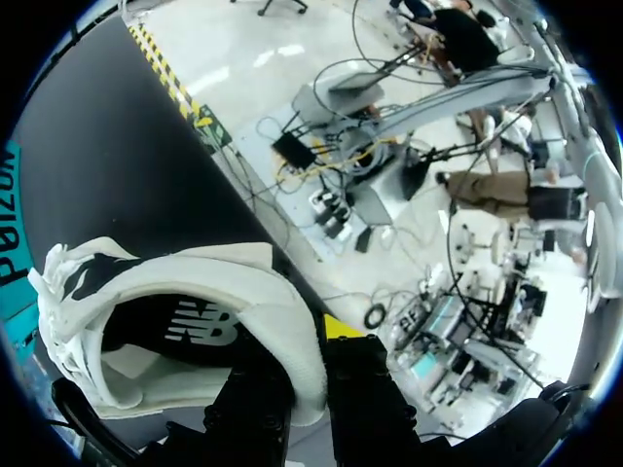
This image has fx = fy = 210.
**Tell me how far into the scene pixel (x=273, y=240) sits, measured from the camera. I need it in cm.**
26.5cm

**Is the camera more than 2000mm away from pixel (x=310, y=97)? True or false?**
false

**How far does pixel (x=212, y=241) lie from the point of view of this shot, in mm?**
232mm

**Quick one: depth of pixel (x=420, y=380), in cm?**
152.8cm

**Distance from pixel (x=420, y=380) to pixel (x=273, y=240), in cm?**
225.2cm

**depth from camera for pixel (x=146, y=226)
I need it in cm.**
19.5cm

